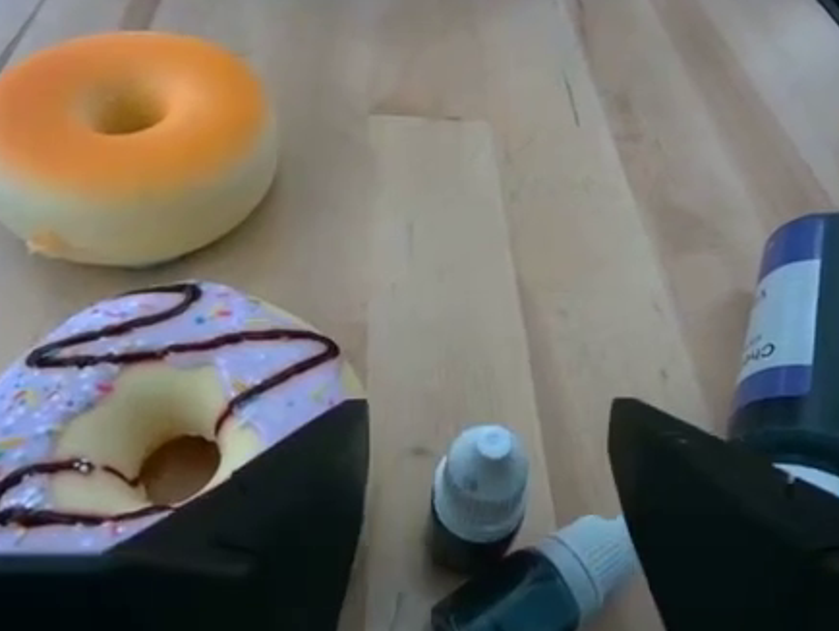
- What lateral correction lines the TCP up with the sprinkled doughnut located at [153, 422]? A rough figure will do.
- The sideways correction needed to align the end effector with the sprinkled doughnut located at [153, 422] is 7 cm to the left.
